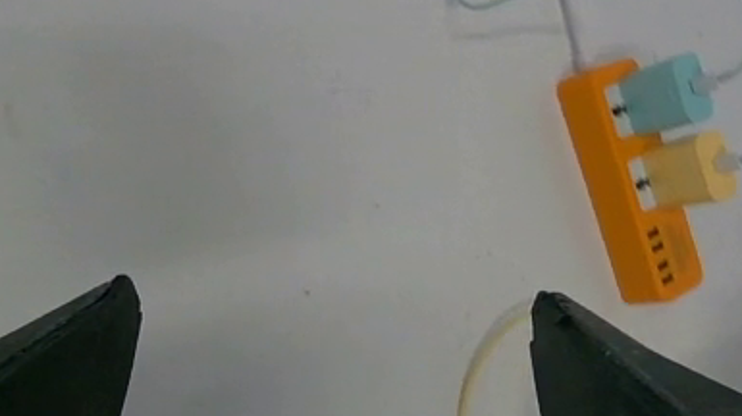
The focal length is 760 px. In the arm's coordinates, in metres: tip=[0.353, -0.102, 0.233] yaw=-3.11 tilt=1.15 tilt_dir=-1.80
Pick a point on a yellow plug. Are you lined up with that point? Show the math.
Yellow plug: pixel (681, 172)
Going straight down, the gripper lands at: (103, 337)
Gap right in the picture ≈ 0.325 m
Gap up in the picture ≈ 0.111 m
Picture right, in the arm's axes = (cos(yaw), sin(yaw)) = (cos(-3.11), sin(-3.11)) = (-1.000, -0.032)
Picture up, in the arm's axes = (-sin(yaw), cos(yaw)) = (0.032, -1.000)
Move = gap right × picture right + gap up × picture up = 0.325 × (-1.000, -0.032) + 0.111 × (0.032, -1.000) = (-0.321, -0.121) m
Target = tip + move = (0.353, -0.102) + (-0.321, -0.121) = (0.032, -0.223) m
Distance to move = √((-0.321)² + (-0.121)²) = 0.343 m
Lined up (within 0.02 m)? 0.343 ≥ 0.02, so no
